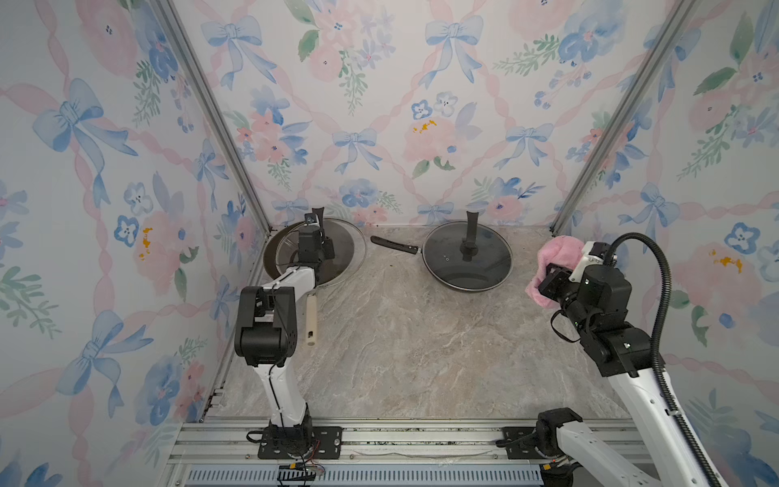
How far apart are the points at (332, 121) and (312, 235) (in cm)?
40.0
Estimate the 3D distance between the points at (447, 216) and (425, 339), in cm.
53.4
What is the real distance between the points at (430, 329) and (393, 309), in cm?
13.7
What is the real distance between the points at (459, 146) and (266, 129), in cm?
62.0
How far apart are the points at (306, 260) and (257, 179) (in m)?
0.490
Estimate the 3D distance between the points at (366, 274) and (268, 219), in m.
0.490
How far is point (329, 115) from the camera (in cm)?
92.9
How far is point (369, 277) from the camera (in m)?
1.082
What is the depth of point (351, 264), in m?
1.005
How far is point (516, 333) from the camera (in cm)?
95.1
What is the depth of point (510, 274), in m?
0.983
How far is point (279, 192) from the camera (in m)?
1.137
